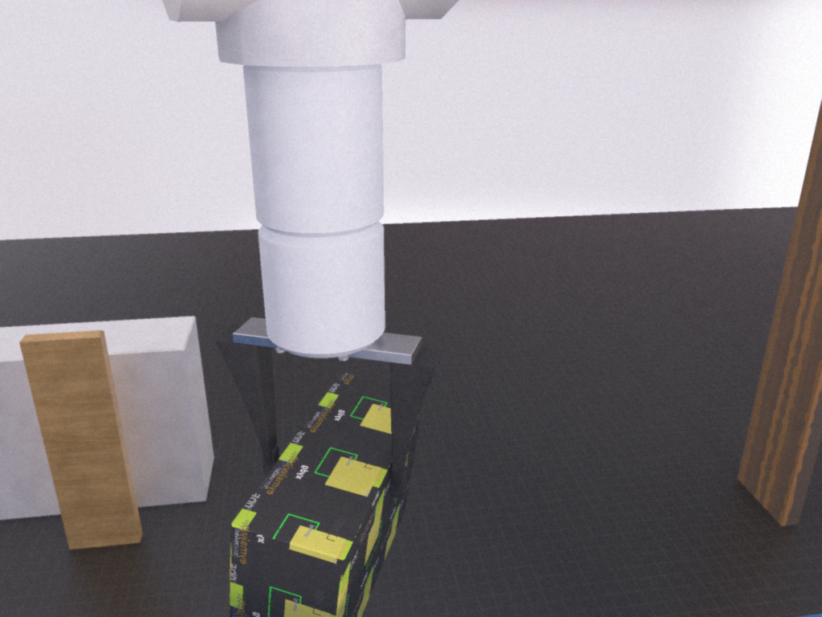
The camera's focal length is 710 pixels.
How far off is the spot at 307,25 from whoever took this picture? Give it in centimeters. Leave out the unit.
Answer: 28
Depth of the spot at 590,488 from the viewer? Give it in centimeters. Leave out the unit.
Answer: 191
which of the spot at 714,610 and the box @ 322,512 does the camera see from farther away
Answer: spot at 714,610
